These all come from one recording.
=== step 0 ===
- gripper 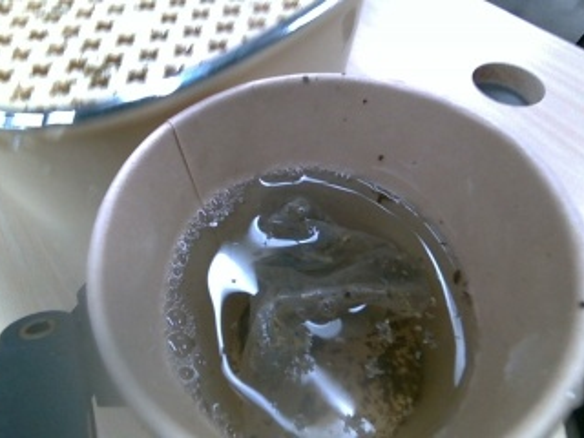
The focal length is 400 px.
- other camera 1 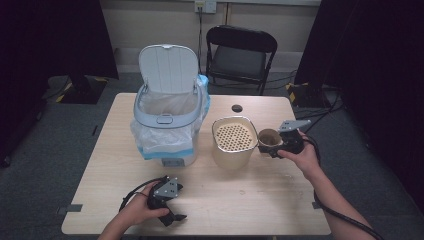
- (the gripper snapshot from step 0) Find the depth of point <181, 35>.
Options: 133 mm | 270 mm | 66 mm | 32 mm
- 133 mm
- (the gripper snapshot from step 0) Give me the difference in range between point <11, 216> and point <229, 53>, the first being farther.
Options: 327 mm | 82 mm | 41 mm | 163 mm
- 82 mm
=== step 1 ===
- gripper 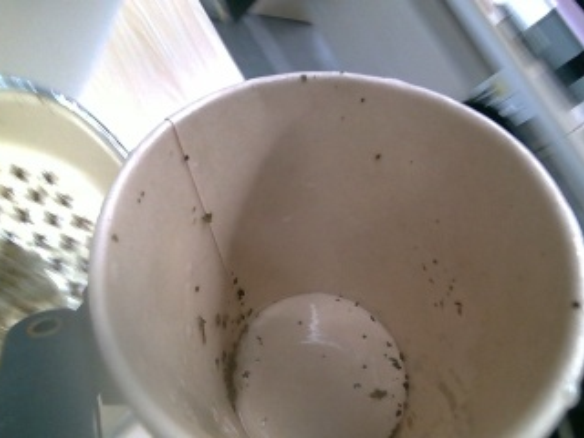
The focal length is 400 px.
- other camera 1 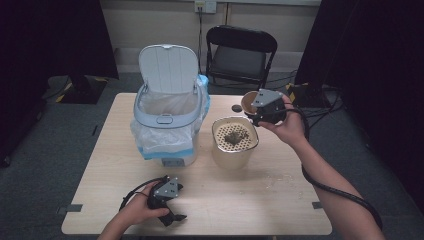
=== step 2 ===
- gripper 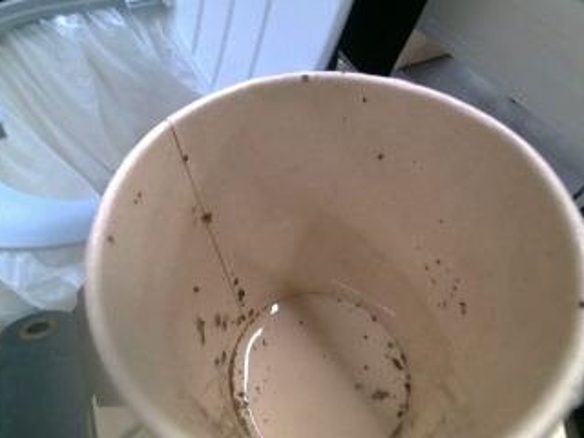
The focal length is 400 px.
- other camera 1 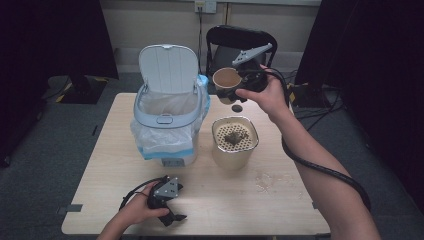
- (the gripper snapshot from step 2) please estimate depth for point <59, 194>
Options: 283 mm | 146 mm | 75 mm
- 283 mm
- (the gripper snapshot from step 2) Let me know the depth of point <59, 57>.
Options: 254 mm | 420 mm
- 254 mm
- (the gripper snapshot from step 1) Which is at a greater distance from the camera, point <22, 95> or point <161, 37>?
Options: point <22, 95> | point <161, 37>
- point <161, 37>
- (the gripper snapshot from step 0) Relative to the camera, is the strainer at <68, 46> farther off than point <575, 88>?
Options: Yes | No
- No
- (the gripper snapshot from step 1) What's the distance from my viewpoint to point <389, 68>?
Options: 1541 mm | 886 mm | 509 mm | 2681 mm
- 1541 mm
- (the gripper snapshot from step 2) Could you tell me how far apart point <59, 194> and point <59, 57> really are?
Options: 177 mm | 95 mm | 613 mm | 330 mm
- 95 mm
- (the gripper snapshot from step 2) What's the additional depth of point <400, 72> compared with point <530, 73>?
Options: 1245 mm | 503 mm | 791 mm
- 503 mm
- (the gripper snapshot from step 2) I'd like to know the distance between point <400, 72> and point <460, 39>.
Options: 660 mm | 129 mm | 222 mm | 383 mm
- 383 mm
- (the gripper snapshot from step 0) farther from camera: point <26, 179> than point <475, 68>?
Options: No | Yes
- No
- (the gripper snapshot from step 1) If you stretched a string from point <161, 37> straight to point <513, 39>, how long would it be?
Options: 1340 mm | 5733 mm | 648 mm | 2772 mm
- 1340 mm
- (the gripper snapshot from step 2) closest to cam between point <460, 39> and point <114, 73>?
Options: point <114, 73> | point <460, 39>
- point <114, 73>
